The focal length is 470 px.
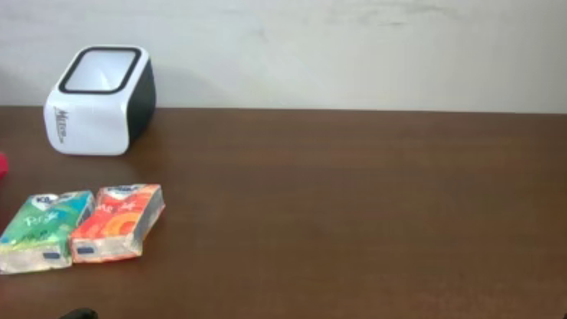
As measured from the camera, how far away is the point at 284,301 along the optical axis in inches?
13.08

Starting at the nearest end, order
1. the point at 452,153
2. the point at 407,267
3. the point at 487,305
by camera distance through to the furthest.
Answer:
the point at 487,305 < the point at 407,267 < the point at 452,153

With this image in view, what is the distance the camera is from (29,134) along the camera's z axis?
1.939 feet

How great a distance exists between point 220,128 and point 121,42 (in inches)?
6.85

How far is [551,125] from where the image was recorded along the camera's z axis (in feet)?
1.864

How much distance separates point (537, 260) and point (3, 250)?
40.6 centimetres

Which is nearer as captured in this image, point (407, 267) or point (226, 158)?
point (407, 267)

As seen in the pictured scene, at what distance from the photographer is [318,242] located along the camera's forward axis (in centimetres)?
38.7

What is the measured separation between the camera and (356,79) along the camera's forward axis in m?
0.612

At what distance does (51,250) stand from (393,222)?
0.273m

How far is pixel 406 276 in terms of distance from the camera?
347 mm

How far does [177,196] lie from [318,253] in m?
0.158

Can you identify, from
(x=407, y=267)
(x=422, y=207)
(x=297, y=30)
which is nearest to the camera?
(x=407, y=267)

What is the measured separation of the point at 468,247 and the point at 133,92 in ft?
1.238

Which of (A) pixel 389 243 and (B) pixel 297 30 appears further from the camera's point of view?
(B) pixel 297 30

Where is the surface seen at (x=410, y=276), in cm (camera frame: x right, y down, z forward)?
(9.7, 8.9, 34.7)

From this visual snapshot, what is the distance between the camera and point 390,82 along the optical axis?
610mm

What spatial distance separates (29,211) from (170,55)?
29.5 cm

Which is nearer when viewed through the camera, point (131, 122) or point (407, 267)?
point (407, 267)

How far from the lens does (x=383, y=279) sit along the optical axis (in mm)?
345

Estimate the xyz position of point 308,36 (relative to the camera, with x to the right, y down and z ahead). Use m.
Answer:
(0.033, -0.155, 0.590)

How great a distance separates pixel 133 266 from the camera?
37.2 cm

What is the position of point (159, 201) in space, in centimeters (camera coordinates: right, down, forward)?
(-10.6, 3.7, 41.6)
